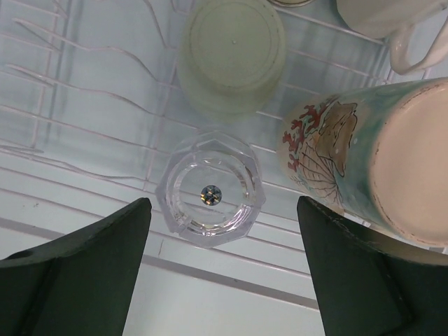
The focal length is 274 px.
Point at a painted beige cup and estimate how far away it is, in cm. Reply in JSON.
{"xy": [364, 157], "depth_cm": 11.9}
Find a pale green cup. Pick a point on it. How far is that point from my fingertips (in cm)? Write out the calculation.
Where the fingertips would meet: at (222, 202), depth ≈ 14.9 cm
Pale green cup: at (232, 52), depth ≈ 13.8 cm
Ahead = object depth - fingertip depth = 13.8 - 14.9 = -1.1 cm
Right of the fingertips ≈ 0.5 cm
Down from the fingertips ≈ -7.7 cm
Straight-line distance = sqrt(ahead^2 + right^2 + down^2) = sqrt((-1.1)^2 + 0.5^2 + (-7.7)^2) = 7.8 cm
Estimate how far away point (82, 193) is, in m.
0.280
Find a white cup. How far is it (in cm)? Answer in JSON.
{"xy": [389, 15], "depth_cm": 20.2}
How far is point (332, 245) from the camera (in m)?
0.100
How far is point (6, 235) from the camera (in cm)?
28.8
